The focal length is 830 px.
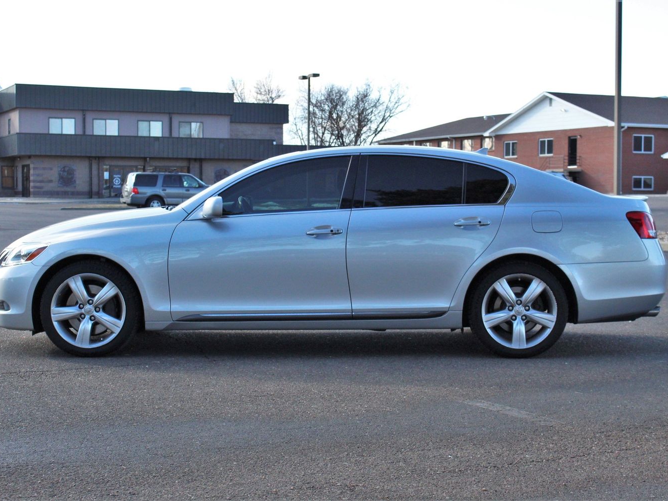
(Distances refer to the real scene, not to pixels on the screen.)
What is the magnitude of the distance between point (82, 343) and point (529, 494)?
12.7 feet

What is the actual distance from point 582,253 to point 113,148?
2007 inches

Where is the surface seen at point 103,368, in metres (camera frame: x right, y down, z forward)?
(-1.68, 0.86, 6.03)

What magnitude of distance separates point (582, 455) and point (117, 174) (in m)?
54.4

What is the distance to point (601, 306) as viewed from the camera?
6.45 metres

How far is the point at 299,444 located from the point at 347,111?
67625mm

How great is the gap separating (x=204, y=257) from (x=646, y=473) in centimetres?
354

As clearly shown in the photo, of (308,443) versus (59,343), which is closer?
(308,443)

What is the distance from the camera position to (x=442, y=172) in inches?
258

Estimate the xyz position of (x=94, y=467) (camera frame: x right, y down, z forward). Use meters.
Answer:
(-1.14, 1.04, 3.94)

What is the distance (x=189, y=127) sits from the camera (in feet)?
190

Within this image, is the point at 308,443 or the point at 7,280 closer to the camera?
the point at 308,443

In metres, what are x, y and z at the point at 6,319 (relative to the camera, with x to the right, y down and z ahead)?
(-2.51, 0.53, 6.32)

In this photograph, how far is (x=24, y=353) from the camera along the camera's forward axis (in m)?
6.52

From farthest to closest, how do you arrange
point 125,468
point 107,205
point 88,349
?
point 107,205 > point 88,349 > point 125,468

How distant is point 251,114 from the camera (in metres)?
63.5

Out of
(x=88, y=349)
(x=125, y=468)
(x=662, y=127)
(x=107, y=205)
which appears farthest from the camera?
(x=662, y=127)

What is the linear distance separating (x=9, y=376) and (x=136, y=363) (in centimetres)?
90

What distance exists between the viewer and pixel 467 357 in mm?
6528

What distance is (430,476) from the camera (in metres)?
3.85

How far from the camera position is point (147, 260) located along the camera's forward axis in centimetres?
626

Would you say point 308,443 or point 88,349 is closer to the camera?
point 308,443

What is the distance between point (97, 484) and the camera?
3.72 meters
